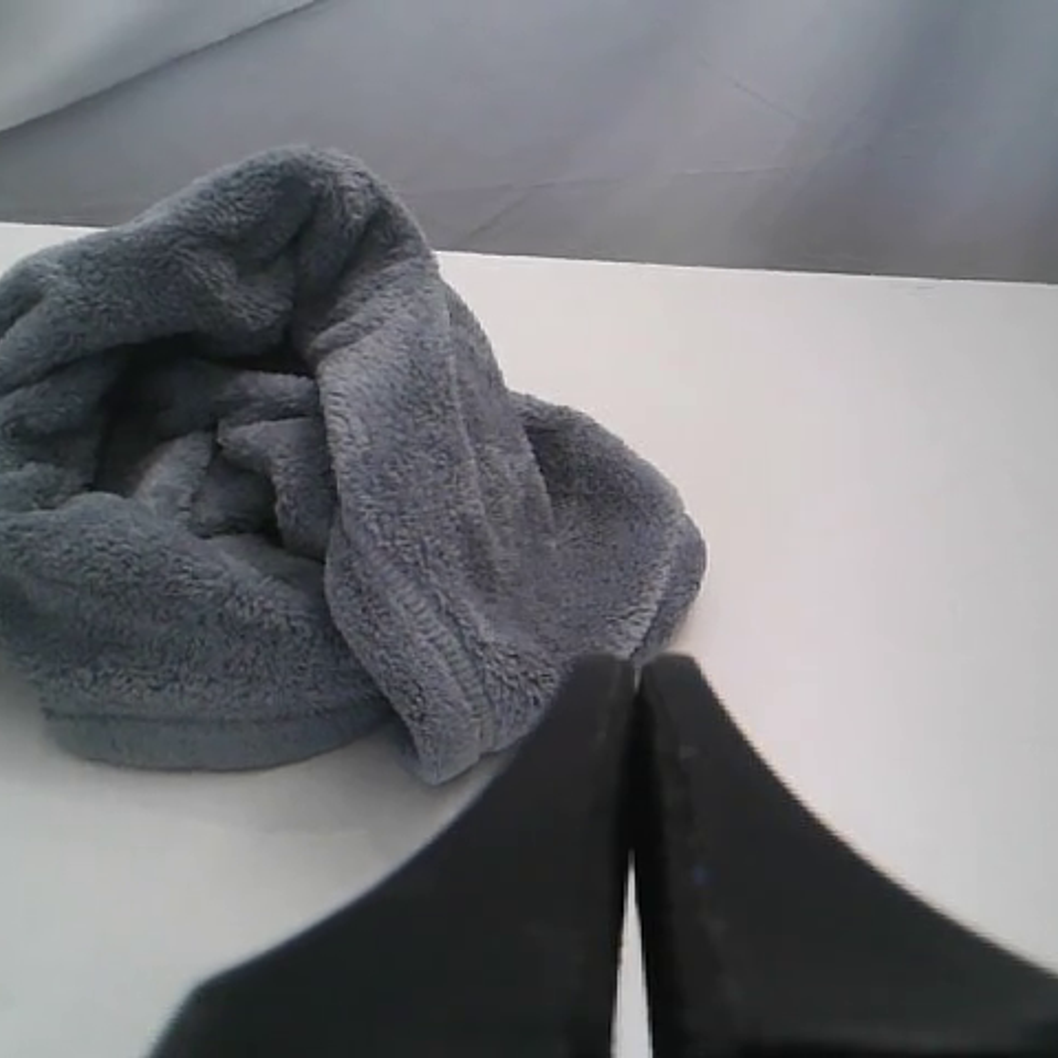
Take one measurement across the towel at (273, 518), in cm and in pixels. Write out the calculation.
Actual size: about 20.5 cm
Edges: (51, 732), (477, 322)
Apparent size = sqrt((477 - 51)^2 + (732 - 322)^2) = 591 px
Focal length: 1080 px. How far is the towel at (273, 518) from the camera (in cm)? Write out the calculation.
Depth = focal length * actual size / apparent size = 1080 * 20.5 / 591 = 37.5 cm
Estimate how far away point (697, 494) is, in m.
0.468
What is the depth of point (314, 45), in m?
1.065
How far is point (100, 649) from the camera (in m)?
0.325
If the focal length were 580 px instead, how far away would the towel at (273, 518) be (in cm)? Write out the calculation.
Depth = focal length * actual size / apparent size = 580 * 20.5 / 591 = 20.1 cm
